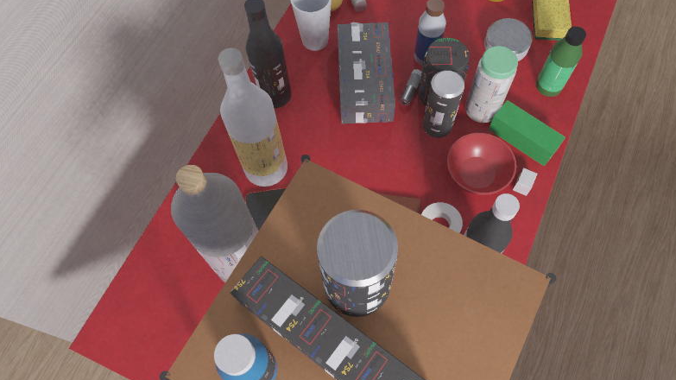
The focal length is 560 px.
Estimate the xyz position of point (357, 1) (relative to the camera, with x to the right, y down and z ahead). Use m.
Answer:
(0.039, -0.368, 1.098)

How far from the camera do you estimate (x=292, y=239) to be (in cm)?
58.2

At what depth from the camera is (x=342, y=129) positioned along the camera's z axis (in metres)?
1.008

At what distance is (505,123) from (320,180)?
0.471m

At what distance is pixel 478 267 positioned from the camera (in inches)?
22.17

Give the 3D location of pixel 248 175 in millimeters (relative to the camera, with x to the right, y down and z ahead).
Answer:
(-151, -24, 949)

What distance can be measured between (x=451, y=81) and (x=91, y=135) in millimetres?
630

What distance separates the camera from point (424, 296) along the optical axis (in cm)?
55.3

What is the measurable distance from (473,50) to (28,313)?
0.959 m

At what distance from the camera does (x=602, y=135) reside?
1.943 meters

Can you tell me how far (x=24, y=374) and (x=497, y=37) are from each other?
1605mm

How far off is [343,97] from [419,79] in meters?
0.159

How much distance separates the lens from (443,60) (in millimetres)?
917

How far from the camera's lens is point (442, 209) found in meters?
0.917

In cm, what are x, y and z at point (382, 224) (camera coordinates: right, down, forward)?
(3.6, 2.9, 45.5)

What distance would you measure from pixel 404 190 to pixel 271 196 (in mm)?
227

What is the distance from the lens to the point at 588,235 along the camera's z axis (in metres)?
1.791

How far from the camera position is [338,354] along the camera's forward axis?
0.496 m
